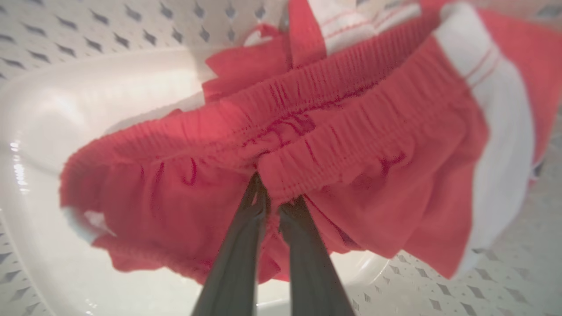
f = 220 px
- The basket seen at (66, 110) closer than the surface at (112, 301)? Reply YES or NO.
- YES
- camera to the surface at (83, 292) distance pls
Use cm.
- In this image, the depth of the surface at (83, 292) is roughly 15.3 cm.
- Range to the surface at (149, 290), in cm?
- Relative to the camera, the surface at (149, 290) sits at a depth of 16.0 cm.
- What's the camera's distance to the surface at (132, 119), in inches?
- The depth of the surface at (132, 119) is 5.3 in.
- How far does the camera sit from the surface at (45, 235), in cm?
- Measured from the camera, the surface at (45, 235) is 14.1 cm away.
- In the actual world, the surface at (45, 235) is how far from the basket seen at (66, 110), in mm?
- In the real scene, the surface at (45, 235) and the basket seen at (66, 110) are separated by 92 mm, point to point.
